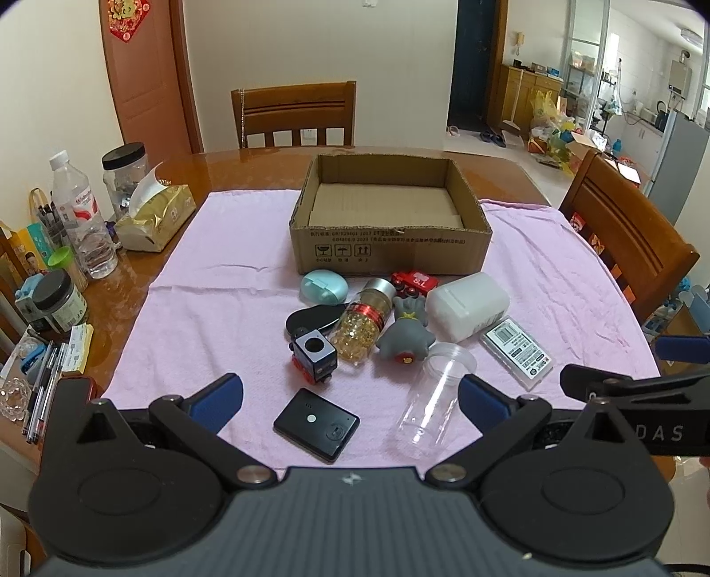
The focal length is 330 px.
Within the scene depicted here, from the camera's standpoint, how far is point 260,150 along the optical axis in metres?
0.760

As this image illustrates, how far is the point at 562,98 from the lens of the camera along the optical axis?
9.470ft

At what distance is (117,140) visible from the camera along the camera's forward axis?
3.818ft

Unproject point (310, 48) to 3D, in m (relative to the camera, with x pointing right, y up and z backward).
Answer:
(-0.260, 1.594, -1.656)

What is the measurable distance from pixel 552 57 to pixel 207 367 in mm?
4687

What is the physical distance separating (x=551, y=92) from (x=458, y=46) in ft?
4.031

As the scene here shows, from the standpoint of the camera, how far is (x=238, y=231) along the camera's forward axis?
0.508 metres

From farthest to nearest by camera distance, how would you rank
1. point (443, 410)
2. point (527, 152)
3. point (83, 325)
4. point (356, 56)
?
point (527, 152) > point (356, 56) > point (83, 325) > point (443, 410)

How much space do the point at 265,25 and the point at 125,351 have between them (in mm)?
2167

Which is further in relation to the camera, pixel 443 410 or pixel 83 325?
pixel 83 325

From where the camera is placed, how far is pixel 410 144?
2.173 metres

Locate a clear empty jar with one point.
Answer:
[432,406]

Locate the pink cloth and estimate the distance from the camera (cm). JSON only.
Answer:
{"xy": [213, 275], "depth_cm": 43.7}

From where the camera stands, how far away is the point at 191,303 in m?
0.399

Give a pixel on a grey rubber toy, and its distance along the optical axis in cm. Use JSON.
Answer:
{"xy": [406, 334], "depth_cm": 32.3}

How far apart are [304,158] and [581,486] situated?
773 mm

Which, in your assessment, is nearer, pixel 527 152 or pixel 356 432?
pixel 356 432

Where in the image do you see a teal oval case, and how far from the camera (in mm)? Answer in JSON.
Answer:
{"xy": [323, 287], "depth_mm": 391}

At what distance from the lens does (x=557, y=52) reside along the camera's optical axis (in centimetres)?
262.1

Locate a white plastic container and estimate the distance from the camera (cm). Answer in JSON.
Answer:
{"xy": [466, 304], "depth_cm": 34.7}

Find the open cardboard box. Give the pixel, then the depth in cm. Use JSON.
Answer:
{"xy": [391, 253], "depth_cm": 40.7}

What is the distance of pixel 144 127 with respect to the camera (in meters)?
1.468

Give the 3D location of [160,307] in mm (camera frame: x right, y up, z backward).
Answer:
(-258, -12, -393)
